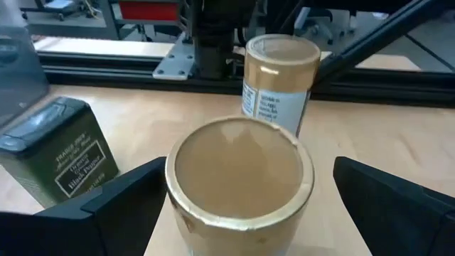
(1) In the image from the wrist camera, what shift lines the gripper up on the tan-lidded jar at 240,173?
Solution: left 4 mm, down 6 mm
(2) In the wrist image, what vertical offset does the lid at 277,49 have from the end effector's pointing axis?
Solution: up 53 mm
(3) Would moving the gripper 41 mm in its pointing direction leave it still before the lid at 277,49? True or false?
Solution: true
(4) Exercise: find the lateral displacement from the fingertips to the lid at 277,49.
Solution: right 29 mm
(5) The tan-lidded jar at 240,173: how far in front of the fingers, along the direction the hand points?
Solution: about 8 mm
